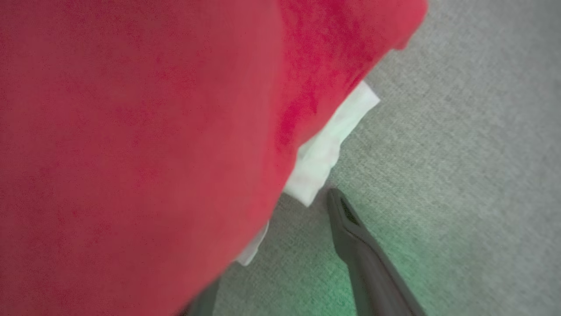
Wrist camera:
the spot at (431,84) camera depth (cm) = 10.0
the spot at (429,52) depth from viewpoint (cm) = 10.1
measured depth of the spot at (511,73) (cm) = 9.8
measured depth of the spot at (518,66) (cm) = 9.8
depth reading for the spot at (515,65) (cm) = 9.8
